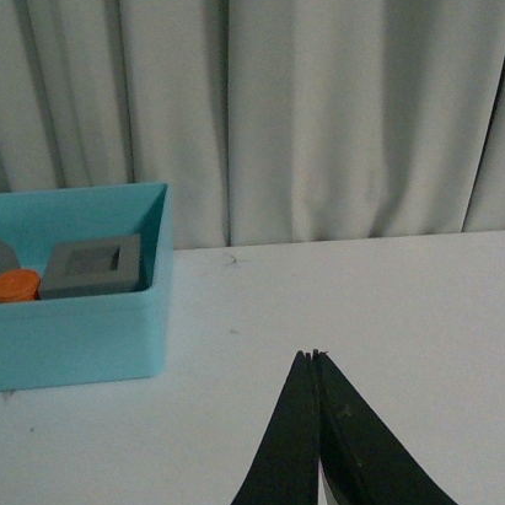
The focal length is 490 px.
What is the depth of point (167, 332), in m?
0.51
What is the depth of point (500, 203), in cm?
63.6
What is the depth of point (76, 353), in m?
0.43
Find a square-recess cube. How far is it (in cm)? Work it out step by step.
Position in the image: (95, 266)
Edge pixels: (44, 272), (140, 262)
Apparent size = √((140 − 44)² + (272 − 262)²) = 97 px
True size ≈ 9.0 cm
Depth = focal length × true size / apparent size = 490 × 9.0 / 97 = 45.5 cm
